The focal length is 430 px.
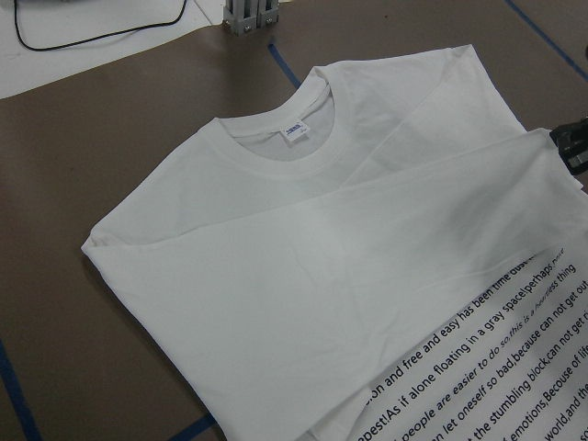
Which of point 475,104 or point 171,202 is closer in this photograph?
point 171,202

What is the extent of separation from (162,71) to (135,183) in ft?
0.507

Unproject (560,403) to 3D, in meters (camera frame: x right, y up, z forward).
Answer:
(0.259, -0.176, 0.413)

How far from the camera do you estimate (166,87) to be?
1.644ft

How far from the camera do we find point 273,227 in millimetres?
446

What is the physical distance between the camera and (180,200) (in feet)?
1.455

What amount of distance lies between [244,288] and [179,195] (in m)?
0.121

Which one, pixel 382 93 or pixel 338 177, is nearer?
pixel 338 177

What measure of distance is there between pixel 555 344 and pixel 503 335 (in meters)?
0.060

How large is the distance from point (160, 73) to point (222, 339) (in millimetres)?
323

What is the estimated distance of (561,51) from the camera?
635mm

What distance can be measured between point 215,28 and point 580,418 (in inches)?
23.41

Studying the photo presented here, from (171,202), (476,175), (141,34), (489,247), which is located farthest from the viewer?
(141,34)

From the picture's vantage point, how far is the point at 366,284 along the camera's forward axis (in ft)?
1.425

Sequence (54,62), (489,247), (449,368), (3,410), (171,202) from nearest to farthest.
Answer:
1. (3,410)
2. (449,368)
3. (171,202)
4. (489,247)
5. (54,62)

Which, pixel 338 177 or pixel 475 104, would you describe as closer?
pixel 338 177

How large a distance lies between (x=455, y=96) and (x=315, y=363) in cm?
39.0

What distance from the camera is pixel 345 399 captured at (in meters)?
0.381

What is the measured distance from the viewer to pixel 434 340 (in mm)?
420

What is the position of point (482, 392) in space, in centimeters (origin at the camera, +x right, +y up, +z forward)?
(17.9, -16.2, 40.6)

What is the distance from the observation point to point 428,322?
1.400ft

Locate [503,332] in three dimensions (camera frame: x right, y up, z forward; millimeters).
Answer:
(211, -110, 430)

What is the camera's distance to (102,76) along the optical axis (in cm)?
49.4
